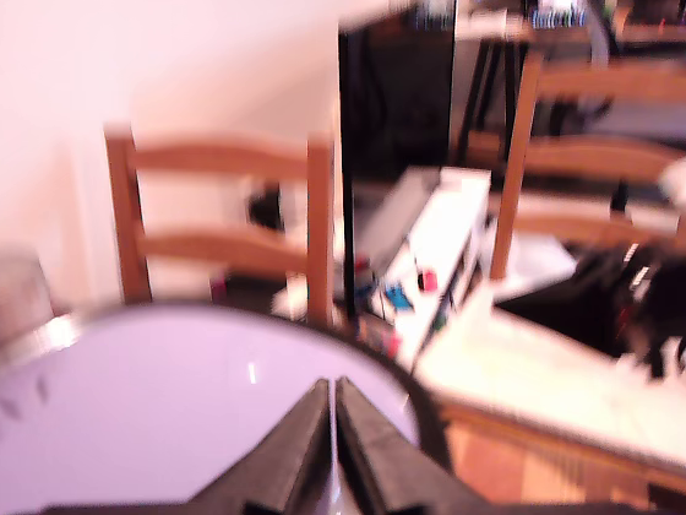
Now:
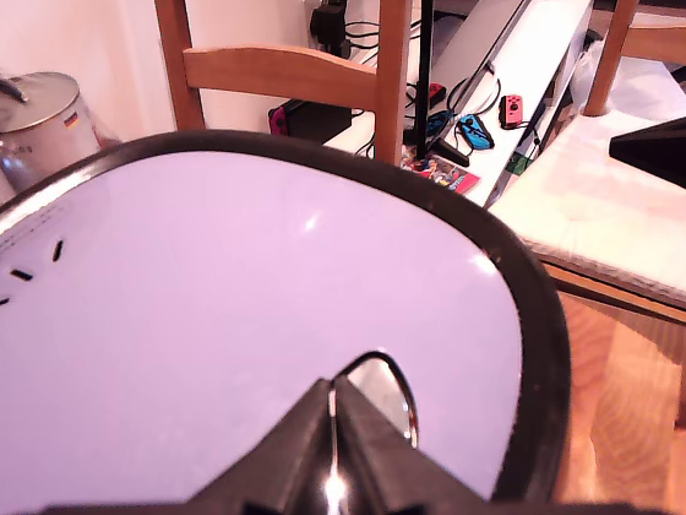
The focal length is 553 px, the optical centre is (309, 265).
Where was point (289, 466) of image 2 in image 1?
on the gripper
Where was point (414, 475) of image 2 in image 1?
on the gripper
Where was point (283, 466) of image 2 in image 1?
on the gripper
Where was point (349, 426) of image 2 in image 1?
on the gripper
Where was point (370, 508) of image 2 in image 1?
on the gripper
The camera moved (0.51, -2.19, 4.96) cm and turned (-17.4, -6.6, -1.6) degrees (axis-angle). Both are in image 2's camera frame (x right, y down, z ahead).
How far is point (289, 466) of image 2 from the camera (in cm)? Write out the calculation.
In image 1: it moves with the camera, so can't triangulate
Estimated depth: about 8.9 cm
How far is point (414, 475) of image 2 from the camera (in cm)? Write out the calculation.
In image 1: it moves with the camera, so can't triangulate
Estimated depth: about 8.6 cm
